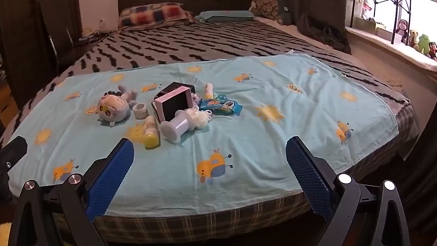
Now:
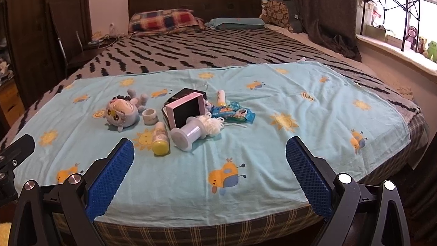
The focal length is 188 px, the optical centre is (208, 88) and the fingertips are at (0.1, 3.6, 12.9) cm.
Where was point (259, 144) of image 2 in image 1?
[245, 135]
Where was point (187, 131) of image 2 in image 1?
[175, 124]
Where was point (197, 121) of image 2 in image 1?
[185, 114]
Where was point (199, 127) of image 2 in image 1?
[187, 120]
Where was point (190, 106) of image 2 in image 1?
[178, 100]
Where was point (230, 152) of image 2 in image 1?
[217, 143]
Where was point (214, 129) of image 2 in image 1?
[202, 122]
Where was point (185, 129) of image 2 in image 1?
[174, 122]
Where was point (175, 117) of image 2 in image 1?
[164, 110]
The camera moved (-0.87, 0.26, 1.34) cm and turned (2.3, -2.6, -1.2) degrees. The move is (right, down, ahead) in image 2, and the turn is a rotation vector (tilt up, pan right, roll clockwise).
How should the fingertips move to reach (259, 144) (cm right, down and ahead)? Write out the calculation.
Match in image 1: (245, 135)
Lens distortion: small
Corrected for the turn = (245, 135) rotated by (-2.3, 2.6, 1.2) degrees = (253, 144)
Shift in x = 253 − 259 = -6 px, too small to triangulate
Depth ≈ 31.7 cm
Right of the camera ≈ 9.1 cm
Down from the camera ≈ 10.0 cm
Offset = (right, down, depth) − fingertips = (9.1, 10.0, 31.7) − (0.1, 3.6, 12.9) = (9.0, 6.4, 18.8) cm
Between the fingers? no
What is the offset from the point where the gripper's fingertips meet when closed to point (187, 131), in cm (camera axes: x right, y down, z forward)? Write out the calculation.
Match in image 1: (175, 124)
Lens distortion: small
Corrected for the turn = (175, 124) rotated by (-2.3, 2.6, 1.2) degrees = (183, 131)
Shift in x = 183 − 187 = -4 px, too small to triangulate
Depth ≈ 31.6 cm
Right of the camera ≈ -3.6 cm
Down from the camera ≈ 7.4 cm
Offset = (right, down, depth) − fingertips = (-3.6, 7.4, 31.6) − (0.1, 3.6, 12.9) = (-3.7, 3.8, 18.7) cm
Between the fingers? no
